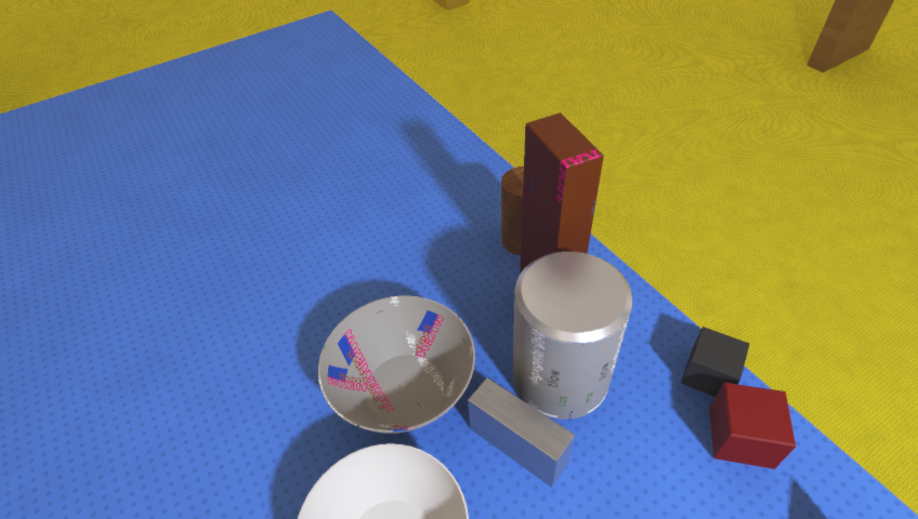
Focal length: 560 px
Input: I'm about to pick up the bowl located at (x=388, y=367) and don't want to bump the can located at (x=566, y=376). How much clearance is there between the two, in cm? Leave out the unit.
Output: 2.8
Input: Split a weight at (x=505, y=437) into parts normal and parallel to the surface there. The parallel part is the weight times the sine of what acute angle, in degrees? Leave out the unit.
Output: 90
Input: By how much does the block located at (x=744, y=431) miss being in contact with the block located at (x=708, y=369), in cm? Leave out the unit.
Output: 0.7
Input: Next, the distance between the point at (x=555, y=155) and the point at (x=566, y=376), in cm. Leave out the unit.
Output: 14.3
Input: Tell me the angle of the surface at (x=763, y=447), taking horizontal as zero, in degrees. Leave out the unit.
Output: 89
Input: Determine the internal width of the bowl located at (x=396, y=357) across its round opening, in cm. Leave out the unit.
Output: 11.0
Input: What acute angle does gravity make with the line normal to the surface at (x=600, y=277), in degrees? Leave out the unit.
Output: 0
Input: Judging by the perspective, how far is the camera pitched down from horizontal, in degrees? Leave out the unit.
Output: 48
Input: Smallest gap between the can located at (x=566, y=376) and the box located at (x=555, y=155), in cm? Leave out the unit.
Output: 1.1
